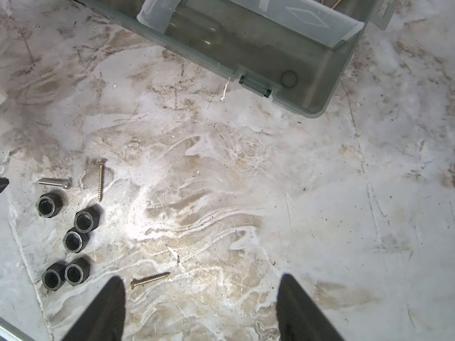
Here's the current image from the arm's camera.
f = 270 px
Give the along-axis distance from the fingertip plane to the brass screw seen at (160,275). No need to be exact.
12 cm
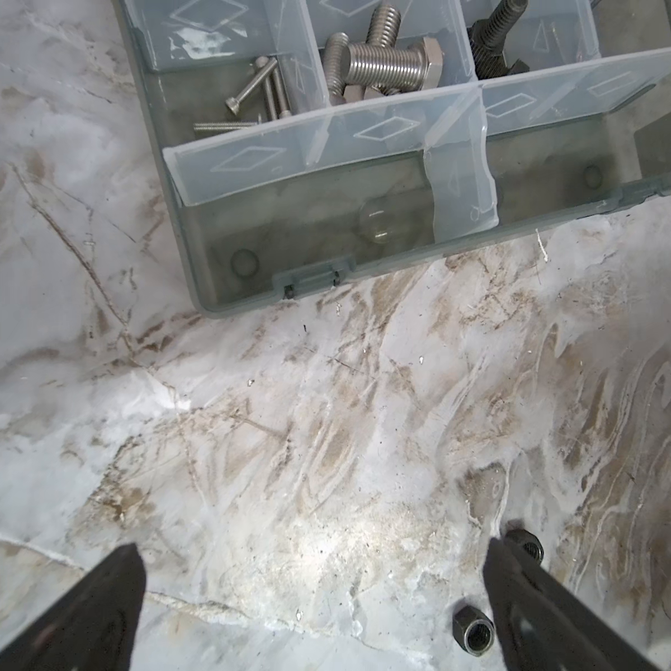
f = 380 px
Give the along-axis distance from the fingertip plane to the silver screw seen at (265,71). No need to be exact.
18 cm
